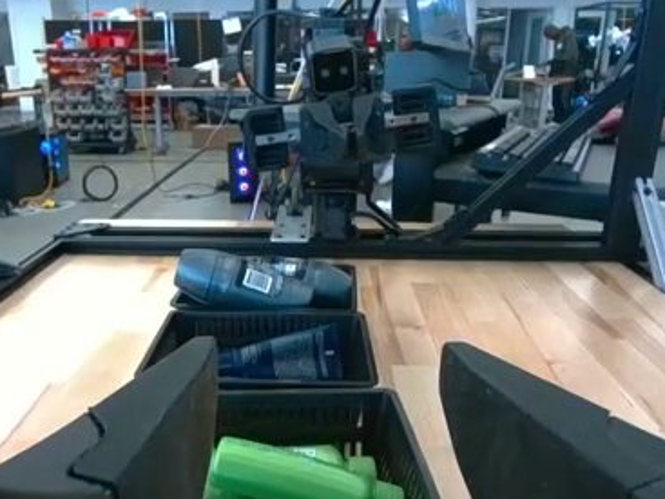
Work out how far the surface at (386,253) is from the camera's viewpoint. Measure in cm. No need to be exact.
Approx. 73 centimetres
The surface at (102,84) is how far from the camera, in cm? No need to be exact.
Approx. 392 centimetres
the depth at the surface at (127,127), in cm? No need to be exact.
Approx. 404 centimetres
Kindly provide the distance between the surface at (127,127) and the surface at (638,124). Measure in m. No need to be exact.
Approx. 3.85 metres
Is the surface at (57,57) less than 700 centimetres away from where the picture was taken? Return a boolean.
True
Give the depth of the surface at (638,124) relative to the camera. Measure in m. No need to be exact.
Approx. 0.71 metres
